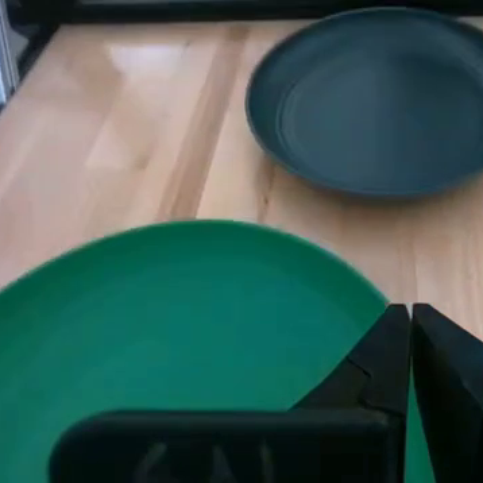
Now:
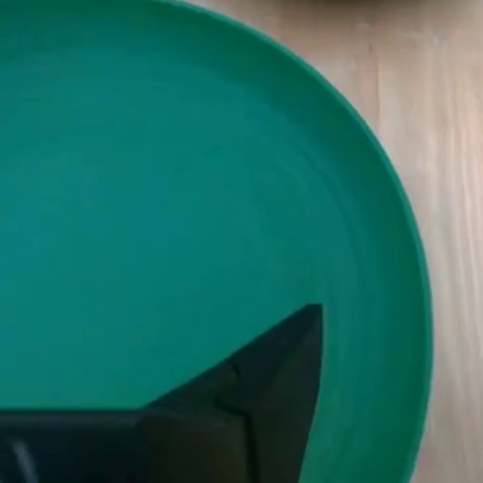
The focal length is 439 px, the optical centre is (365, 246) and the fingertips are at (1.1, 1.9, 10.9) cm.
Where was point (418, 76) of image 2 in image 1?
[449, 263]
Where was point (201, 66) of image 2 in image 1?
[281, 267]
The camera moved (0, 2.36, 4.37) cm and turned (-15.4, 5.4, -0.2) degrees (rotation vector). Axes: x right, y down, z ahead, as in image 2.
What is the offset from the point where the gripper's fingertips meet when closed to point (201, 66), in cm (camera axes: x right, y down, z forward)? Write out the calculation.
Same point in image 1: (281, 267)
Lens distortion: small
Corrected for the turn = (281, 267) rotated by (15.4, -5.4, 0.2) degrees = (234, 146)
Disparity in y = 146 - 66 = 80 px
Pixels from centre = 146 - 246 = -100 px
Depth = (focal length · move down - pixels from centre · move ahead) / disparity = (439 · 2.36 - (-100) · 4.37) / 80 = (1036.04 - (-437)) / 80 = 1473.04 / 80 = 18.4 cm
Right of the camera = (x - centre x) · depth / focal length = (201 - 365) · 18.4 / 439 = -6.9 cm
Down from the camera = (y - centre y) · depth / focal length = (66 - 246) · 18.4 / 439 = -7.5 cm
Offset = (right, down, depth) - fingertips = (-6.9, -7.5, 18.4) - (1.1, 1.9, 10.9) = (-8.0, -9.4, 7.5) cm
Between the fingers? no
